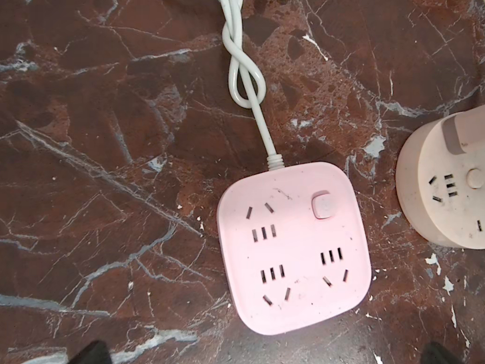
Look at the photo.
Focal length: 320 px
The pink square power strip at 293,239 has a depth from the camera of 0.211 meters.
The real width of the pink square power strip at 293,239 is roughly 0.098 meters.
